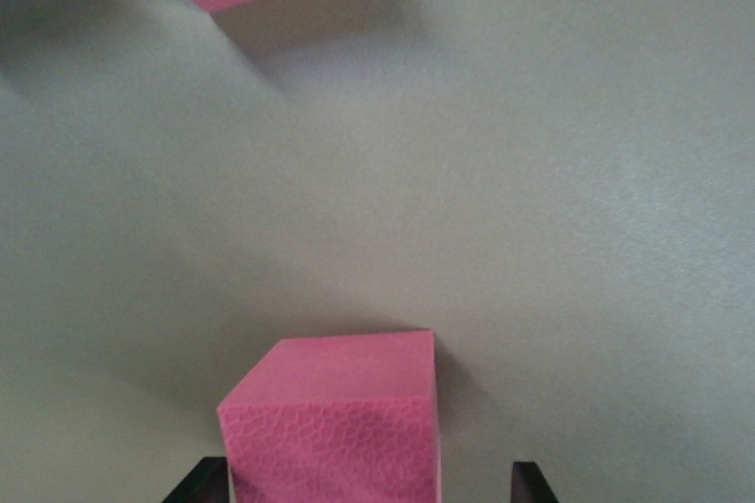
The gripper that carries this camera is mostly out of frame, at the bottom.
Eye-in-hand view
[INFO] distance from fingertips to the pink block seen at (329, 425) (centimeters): 4.6
